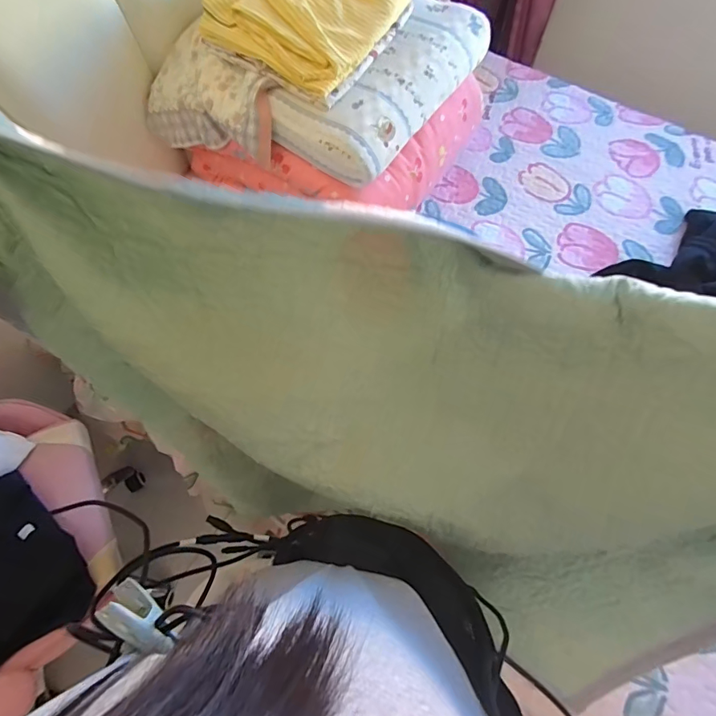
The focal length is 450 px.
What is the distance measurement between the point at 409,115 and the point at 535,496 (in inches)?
28.15

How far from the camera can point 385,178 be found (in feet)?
3.013

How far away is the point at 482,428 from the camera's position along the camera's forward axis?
47.9cm

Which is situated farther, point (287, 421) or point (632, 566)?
point (632, 566)

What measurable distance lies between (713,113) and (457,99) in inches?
57.55

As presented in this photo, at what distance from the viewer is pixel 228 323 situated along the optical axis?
40.9cm

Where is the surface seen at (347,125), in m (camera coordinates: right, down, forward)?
(-0.021, -0.420, 0.802)

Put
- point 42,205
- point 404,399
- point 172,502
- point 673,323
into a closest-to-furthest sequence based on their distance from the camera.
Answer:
point 42,205
point 673,323
point 404,399
point 172,502

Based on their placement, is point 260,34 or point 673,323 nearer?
point 673,323

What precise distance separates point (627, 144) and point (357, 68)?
0.826 metres

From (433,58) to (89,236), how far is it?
2.571 feet

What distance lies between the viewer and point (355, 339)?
46.4 centimetres

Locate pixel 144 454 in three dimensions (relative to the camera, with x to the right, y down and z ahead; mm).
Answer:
(-620, 279, 1285)

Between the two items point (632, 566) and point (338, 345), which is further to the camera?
point (632, 566)

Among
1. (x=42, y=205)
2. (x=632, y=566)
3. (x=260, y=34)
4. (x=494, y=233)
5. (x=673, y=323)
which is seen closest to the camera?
(x=42, y=205)

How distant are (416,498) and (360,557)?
8.2 cm

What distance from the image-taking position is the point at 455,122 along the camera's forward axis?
1014mm

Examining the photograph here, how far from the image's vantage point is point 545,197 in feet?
3.836

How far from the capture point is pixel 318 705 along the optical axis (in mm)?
204

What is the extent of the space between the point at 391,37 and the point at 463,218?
0.428 m

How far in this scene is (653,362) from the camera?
39.9 cm

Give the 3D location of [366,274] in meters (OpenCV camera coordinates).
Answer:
(0.008, -0.085, 0.455)

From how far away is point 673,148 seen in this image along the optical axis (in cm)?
122.7
